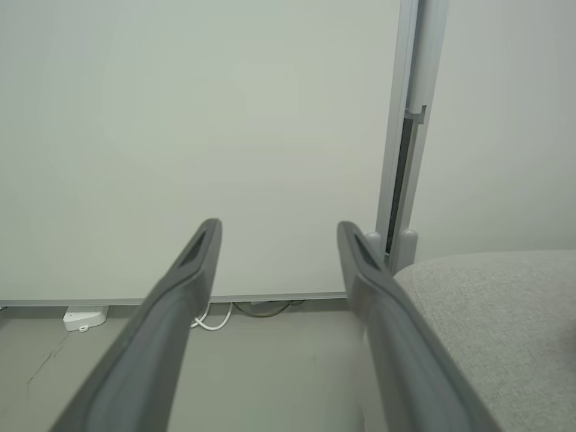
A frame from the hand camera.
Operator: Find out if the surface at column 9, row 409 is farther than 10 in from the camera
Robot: Yes.
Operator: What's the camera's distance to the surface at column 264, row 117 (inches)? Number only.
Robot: 20.9
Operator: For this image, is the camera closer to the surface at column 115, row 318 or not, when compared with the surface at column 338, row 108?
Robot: No.
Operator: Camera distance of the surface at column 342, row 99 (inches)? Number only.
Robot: 20.6
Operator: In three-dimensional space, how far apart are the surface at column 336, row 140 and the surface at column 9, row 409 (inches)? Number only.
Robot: 32.3
